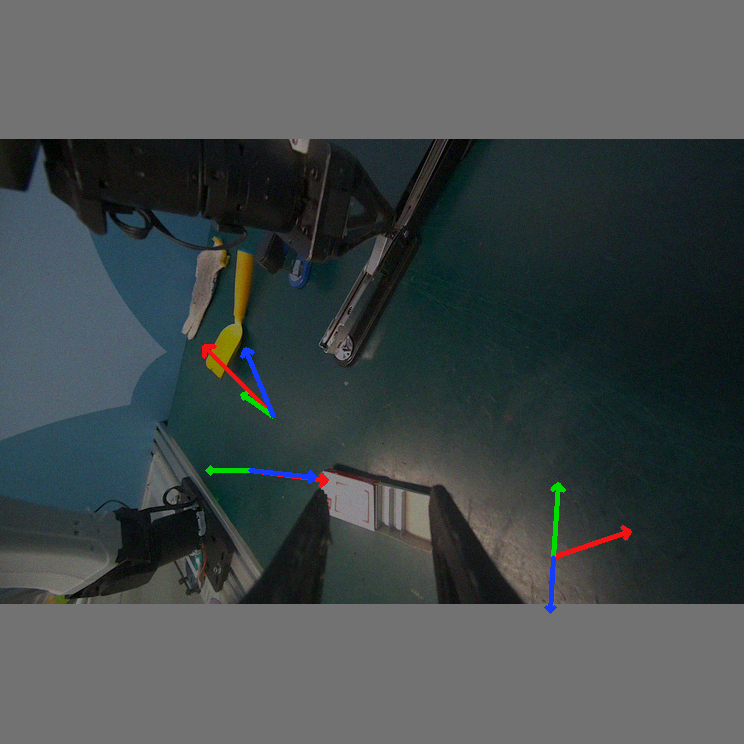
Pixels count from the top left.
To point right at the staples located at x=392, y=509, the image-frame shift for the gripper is down.
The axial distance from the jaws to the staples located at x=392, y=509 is 9 centimeters.
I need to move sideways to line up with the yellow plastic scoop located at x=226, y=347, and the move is 24 centimeters left.
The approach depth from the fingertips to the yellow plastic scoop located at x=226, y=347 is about 34 centimeters.
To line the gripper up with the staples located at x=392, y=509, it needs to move 2 centimeters right.
